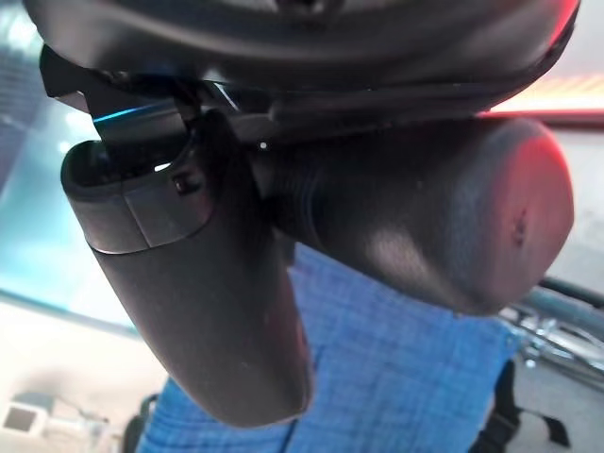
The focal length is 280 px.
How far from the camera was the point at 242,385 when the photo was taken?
0.074m

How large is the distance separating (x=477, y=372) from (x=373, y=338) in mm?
180

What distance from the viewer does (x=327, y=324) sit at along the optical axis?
10.07 inches

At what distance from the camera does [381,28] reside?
0.042 m

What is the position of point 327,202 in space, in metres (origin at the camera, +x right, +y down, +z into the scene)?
(0.006, -0.008, 0.064)

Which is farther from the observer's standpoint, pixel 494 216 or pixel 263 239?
pixel 263 239

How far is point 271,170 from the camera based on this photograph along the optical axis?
8.2 cm

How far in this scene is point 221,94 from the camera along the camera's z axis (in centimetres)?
6.2

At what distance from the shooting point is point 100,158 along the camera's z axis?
0.059m

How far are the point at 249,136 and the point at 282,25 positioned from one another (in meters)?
0.040

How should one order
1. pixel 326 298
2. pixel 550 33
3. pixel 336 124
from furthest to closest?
pixel 326 298 → pixel 336 124 → pixel 550 33

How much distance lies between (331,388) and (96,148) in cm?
25.9

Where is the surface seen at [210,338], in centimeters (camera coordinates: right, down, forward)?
(-2.1, 2.4, 6.7)

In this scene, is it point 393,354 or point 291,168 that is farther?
point 393,354

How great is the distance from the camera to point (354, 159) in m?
0.061

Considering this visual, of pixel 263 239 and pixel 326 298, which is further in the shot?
pixel 326 298

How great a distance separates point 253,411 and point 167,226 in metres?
0.057

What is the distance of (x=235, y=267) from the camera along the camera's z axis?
2.48 inches

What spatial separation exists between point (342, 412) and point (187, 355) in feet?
0.793

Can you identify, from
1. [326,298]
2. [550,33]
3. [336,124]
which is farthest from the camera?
[326,298]

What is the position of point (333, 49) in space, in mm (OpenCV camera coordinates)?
(5, -29, 44)

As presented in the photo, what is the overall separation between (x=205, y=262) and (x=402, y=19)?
54 millimetres

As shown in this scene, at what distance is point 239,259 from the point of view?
2.49 inches
